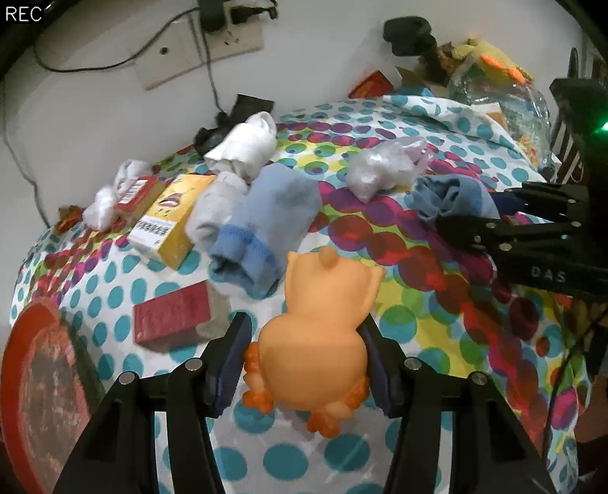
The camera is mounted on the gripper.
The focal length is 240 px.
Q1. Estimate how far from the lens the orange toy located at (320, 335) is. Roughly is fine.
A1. The depth at the orange toy located at (320, 335) is 0.09 m.

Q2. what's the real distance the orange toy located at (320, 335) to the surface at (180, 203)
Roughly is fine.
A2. The surface at (180, 203) lies at a distance from the orange toy located at (320, 335) of about 0.16 m.

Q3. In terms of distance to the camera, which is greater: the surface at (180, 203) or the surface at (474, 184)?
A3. Of the pair the surface at (180, 203) and the surface at (474, 184), the one farther out is the surface at (180, 203).

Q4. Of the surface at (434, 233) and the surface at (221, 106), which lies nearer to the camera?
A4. Of the surface at (434, 233) and the surface at (221, 106), the shallower in depth is the surface at (434, 233).

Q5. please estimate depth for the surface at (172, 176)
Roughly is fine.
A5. The surface at (172, 176) is at a depth of 0.27 m.

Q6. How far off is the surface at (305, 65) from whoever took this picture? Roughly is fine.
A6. The camera's distance to the surface at (305, 65) comes out to 0.29 m.

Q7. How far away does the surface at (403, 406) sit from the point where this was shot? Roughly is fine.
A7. In this image, the depth of the surface at (403, 406) is roughly 0.06 m.

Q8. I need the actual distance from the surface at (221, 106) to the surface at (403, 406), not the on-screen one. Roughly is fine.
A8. As the crow flies, the surface at (221, 106) to the surface at (403, 406) is 0.38 m.

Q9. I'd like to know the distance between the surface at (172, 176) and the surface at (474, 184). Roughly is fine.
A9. Between the surface at (172, 176) and the surface at (474, 184), the distance is 0.32 m.

